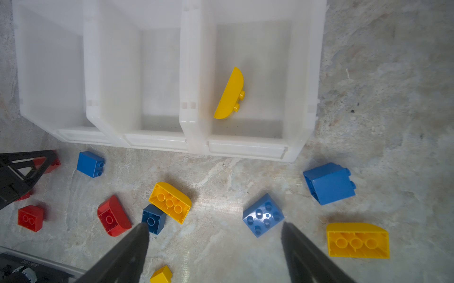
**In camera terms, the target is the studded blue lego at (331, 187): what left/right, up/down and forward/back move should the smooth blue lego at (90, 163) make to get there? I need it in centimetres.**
right 35.7, down 1.5 and back 8.8

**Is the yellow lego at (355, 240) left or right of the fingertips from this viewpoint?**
right

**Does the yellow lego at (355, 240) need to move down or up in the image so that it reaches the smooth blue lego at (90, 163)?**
up

